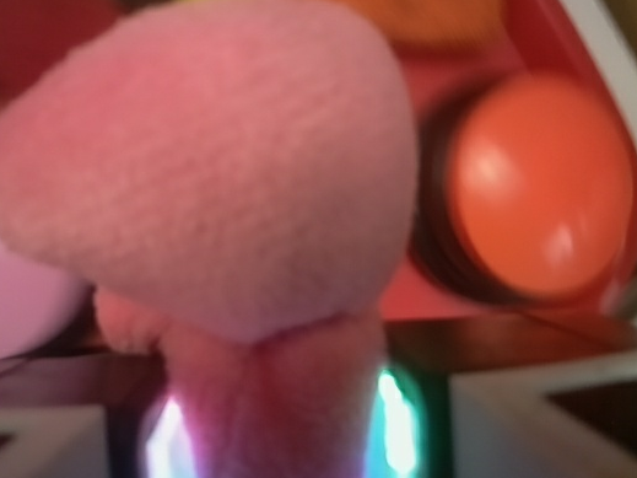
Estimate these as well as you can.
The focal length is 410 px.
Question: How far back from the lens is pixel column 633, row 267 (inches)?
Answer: 6.8 inches

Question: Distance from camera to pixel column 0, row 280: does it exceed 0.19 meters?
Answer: no

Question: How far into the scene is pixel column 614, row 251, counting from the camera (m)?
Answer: 0.137 meters

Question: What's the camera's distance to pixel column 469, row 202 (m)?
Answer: 0.133 meters

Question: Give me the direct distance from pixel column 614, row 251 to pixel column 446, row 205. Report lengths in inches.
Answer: 2.3 inches

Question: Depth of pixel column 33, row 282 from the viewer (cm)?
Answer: 10.8 centimeters

